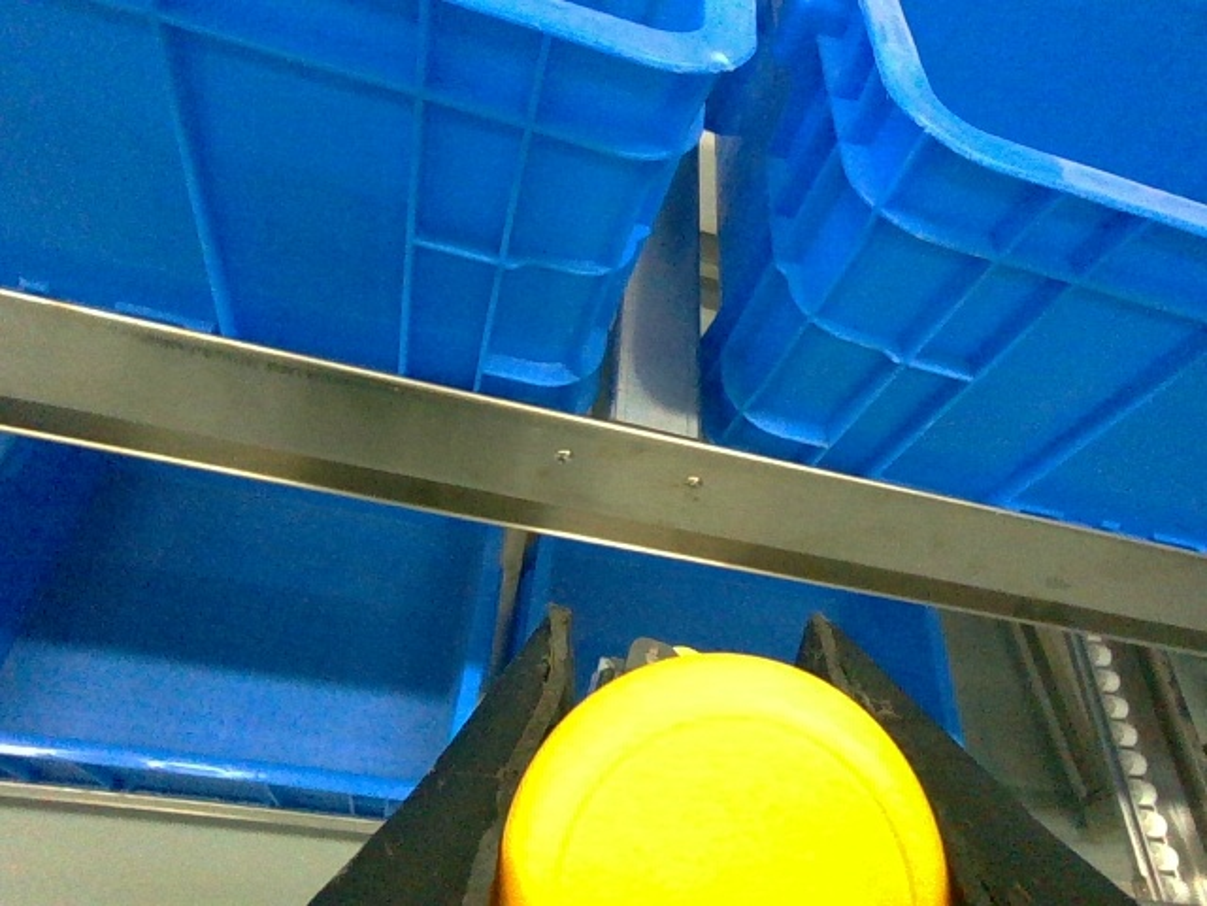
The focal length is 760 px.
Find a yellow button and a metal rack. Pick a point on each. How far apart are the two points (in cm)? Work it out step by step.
Yellow button: at (713, 778), depth ≈ 6.3 cm
Metal rack: at (95, 378), depth ≈ 28.6 cm
Gap across the image ≈ 21.6 cm
Depth gap = 28.6 - 6.3 = 22.3 cm
Total distance = √(gap across the image² + depth gap²) = √(21.6² + 22.3²) = 31.0 cm
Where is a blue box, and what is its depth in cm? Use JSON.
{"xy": [966, 212], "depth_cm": 21.8}
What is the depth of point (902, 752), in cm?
7.3
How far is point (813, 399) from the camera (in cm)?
29.7
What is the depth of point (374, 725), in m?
0.718
